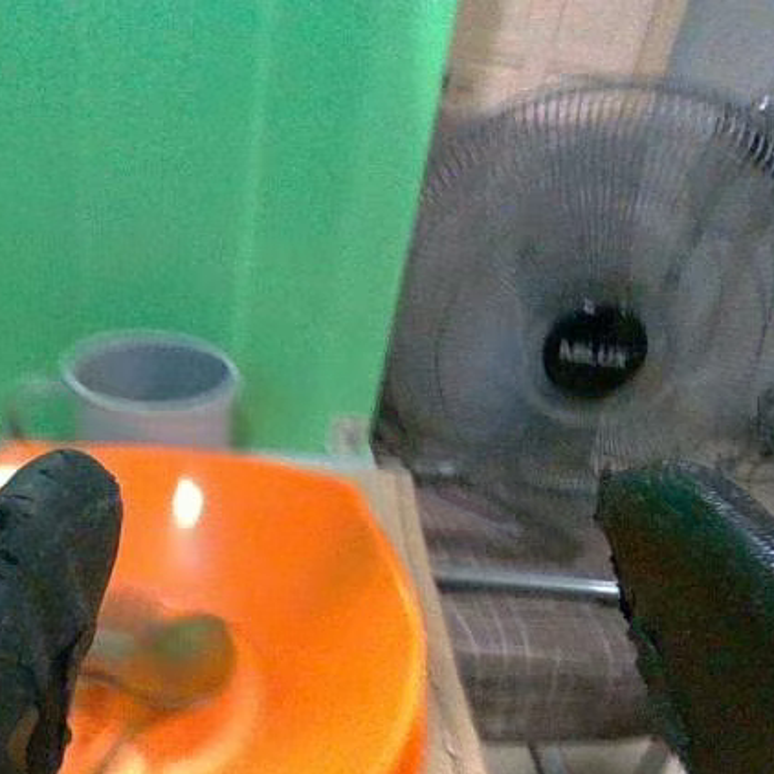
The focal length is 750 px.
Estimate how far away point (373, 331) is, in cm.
39.1
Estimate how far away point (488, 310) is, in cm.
65.1
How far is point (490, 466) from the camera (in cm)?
78.8
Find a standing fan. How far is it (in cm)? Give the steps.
Location: (622, 342)
Opposite edges: (578, 495), (664, 84)
Apparent size = sqrt((664 - 578)^2 + (495 - 84)^2) = 420 px
True size ≈ 39.6 cm
Distance from the camera = focal length * true size / apparent size = 750 * 39.6 / 420 = 70.7 cm
